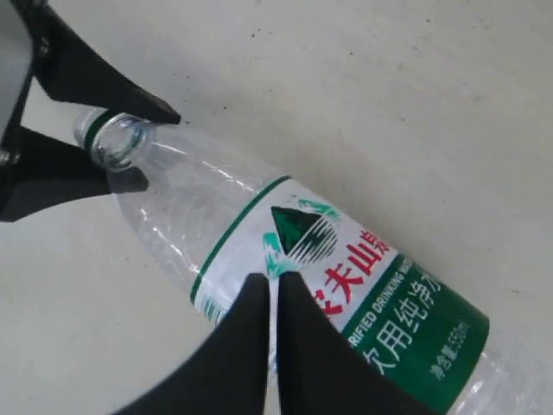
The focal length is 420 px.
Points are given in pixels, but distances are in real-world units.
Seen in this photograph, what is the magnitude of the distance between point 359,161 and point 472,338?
0.089 metres

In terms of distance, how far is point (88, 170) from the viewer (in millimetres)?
207

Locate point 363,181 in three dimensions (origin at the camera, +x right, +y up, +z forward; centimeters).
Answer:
(4.2, 0.3, 20.0)

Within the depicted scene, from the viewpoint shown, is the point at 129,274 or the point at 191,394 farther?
the point at 129,274

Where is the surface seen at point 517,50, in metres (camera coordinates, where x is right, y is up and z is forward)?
(0.100, 0.056, 0.178)

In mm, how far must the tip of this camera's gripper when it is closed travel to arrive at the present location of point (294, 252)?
38

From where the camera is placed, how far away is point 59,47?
181mm

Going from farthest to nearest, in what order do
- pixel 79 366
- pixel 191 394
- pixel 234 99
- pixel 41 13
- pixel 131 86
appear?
pixel 79 366 → pixel 234 99 → pixel 131 86 → pixel 41 13 → pixel 191 394

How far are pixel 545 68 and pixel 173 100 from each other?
177mm

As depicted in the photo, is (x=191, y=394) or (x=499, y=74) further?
(x=499, y=74)

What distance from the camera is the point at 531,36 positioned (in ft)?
0.577

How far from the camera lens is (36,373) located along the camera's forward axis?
0.275 meters

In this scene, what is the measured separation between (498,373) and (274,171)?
0.132m

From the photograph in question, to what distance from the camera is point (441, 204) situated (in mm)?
188

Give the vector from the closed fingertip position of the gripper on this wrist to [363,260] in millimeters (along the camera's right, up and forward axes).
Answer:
(32, 6, 32)

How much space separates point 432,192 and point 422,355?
7.7 cm

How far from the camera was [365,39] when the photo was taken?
0.200 meters

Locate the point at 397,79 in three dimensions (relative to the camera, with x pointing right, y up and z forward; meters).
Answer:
(0.056, 0.049, 0.195)

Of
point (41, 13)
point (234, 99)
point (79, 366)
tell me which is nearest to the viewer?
point (41, 13)

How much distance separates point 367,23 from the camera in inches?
7.84

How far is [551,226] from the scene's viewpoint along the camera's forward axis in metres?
0.174

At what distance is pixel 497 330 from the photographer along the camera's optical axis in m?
0.181

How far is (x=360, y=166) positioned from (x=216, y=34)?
0.104 meters

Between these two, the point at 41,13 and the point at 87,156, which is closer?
the point at 41,13

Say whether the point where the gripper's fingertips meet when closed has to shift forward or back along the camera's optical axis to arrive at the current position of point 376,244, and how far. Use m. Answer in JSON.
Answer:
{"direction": "forward", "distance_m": 0.037}

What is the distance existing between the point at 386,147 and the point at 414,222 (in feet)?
0.119

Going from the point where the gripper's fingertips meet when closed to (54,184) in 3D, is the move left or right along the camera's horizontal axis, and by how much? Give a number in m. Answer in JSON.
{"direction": "left", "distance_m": 0.097}
